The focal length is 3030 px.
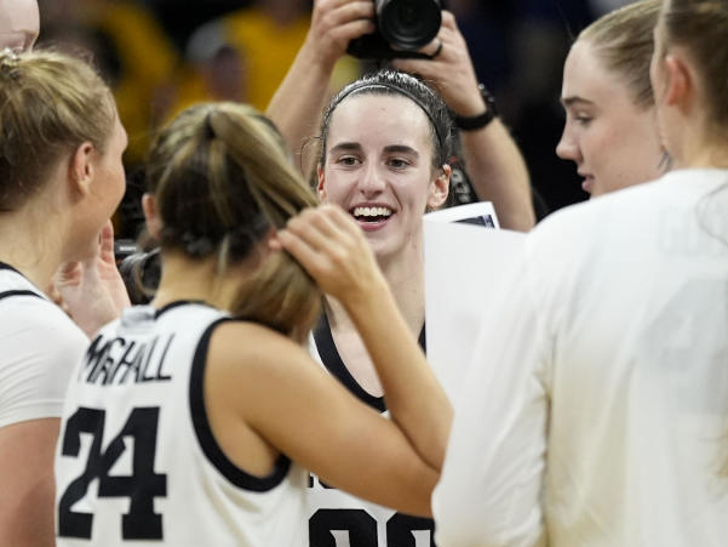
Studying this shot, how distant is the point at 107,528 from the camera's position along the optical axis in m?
3.87

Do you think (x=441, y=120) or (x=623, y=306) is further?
(x=441, y=120)

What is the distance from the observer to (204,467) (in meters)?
3.79

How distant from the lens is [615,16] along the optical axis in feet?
16.4

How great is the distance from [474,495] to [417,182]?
2.15 m

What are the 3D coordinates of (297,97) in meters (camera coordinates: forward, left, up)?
(5.92, 0.13, 0.34)

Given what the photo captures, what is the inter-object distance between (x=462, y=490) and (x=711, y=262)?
16.4 inches

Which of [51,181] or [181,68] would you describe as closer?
[51,181]

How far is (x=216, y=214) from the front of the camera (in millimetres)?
4014

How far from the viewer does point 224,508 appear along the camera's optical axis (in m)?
3.80

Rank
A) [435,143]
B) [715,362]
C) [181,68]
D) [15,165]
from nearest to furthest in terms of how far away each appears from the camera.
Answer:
[715,362], [15,165], [435,143], [181,68]

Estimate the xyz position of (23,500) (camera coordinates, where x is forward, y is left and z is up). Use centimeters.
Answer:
(423, 47, -32)

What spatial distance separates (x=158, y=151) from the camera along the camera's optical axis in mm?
4159

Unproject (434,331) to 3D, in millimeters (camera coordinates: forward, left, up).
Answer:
(4800, -111, -92)

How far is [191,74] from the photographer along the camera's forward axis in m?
14.0

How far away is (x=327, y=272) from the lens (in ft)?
12.9

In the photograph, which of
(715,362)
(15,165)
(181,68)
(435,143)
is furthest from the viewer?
(181,68)

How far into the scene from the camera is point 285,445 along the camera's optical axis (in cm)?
387

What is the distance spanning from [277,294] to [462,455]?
14.5 inches

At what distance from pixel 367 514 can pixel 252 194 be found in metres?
1.23

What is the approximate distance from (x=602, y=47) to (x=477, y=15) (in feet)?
32.7

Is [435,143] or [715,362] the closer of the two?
[715,362]

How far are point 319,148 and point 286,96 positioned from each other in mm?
301
